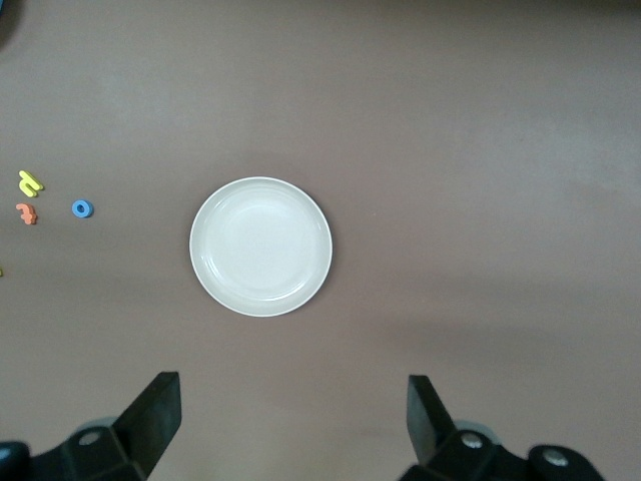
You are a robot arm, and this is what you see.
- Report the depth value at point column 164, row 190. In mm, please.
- about 552 millimetres
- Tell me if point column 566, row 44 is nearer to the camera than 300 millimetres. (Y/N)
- N
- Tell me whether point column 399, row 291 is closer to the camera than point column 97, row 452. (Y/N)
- N
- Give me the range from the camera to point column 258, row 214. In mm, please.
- about 549 millimetres
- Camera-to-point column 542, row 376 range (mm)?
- about 588 millimetres
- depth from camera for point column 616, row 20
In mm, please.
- about 506 millimetres
